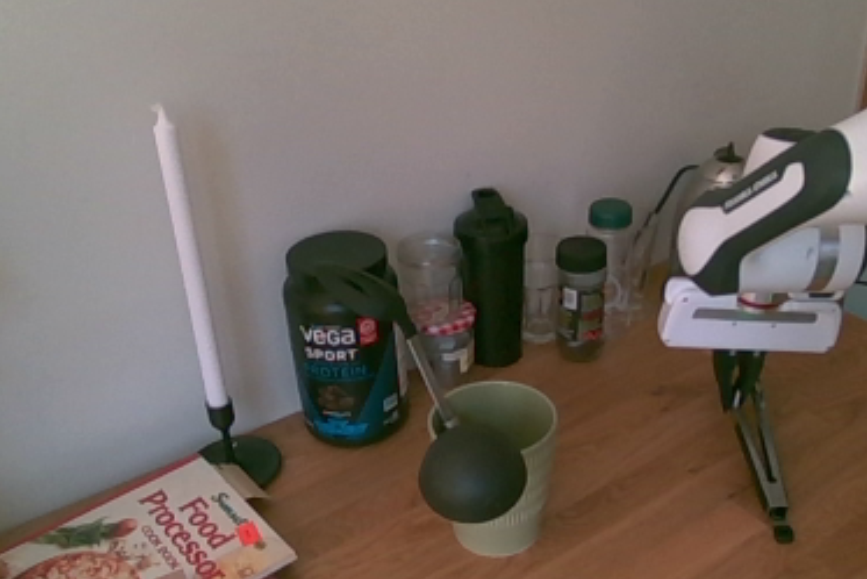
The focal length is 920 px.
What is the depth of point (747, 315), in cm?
100.3
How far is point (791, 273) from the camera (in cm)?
83.2
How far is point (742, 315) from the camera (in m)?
1.00
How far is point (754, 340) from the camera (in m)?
1.02
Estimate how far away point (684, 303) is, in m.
0.99
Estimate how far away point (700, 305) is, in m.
0.99
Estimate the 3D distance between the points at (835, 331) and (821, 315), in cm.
2.6
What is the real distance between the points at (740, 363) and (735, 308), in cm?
8.2
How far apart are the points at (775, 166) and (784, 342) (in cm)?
34.6
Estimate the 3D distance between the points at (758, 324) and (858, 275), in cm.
17.6
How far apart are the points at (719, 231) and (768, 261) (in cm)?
5.9
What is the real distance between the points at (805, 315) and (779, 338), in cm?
3.8
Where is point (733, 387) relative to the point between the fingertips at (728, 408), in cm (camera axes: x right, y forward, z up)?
-0.2, -3.0, 2.7
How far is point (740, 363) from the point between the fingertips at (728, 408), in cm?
7.3
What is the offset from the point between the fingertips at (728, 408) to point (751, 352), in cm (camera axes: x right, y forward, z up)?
1.2, -5.7, 6.8
